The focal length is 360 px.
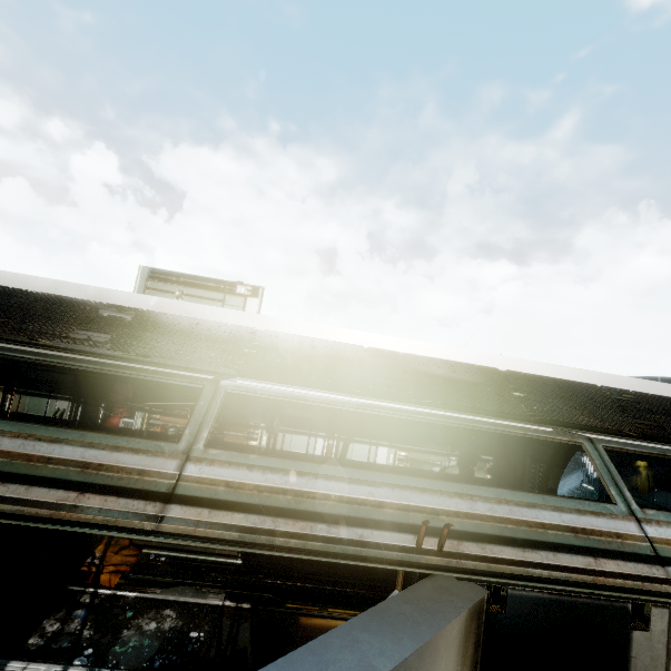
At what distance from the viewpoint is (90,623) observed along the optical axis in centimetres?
543

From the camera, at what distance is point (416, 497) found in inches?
106

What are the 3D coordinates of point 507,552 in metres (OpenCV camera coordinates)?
(1.22, 1.54, 2.51)

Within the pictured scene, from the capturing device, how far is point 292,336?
16.4 feet

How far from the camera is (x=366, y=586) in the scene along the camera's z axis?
739cm

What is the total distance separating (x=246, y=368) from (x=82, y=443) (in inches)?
73.7

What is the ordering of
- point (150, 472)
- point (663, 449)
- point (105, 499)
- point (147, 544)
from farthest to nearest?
point (147, 544) → point (663, 449) → point (150, 472) → point (105, 499)

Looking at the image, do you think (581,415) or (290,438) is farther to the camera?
(290,438)

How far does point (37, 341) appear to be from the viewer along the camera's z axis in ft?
13.3

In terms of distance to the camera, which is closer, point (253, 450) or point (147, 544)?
point (147, 544)

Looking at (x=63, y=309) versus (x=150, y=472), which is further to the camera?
(x=63, y=309)

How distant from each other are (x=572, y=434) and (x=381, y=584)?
6120mm

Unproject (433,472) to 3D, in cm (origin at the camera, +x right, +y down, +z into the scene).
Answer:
(288, 405, 1044)

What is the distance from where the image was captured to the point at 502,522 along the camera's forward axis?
8.74ft

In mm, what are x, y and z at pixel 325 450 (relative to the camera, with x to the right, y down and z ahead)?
(-281, 3280, 10120)

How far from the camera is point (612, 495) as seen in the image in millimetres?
3008

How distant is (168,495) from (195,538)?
36 centimetres

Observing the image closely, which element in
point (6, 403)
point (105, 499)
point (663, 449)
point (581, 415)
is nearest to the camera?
point (105, 499)

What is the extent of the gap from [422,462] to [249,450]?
5079 mm

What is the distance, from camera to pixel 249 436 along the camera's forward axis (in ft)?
34.1

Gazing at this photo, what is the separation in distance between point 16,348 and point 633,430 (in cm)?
688

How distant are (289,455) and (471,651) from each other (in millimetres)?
8641

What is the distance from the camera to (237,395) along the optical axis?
923cm
